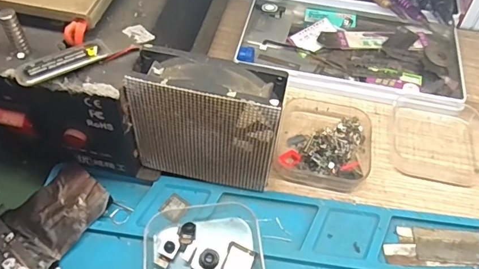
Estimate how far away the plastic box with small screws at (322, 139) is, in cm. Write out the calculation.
Opposite edges: (276, 145), (371, 145)
True size ~ 6.6 cm
Size in pixels = 371 - 276 = 95 px
Focal length ~ 430 px
Distance from the camera = focal length * true size / size in pixels = 430 * 6.6 / 95 = 29.9 cm
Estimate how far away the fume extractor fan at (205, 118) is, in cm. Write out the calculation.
Opposite edges: (124, 96), (278, 127)
True size ~ 9.1 cm
Size in pixels = sqrt((278 - 124)**2 + (127 - 96)**2) = 157 px
Distance from the camera = focal length * true size / size in pixels = 430 * 9.1 / 157 = 24.9 cm
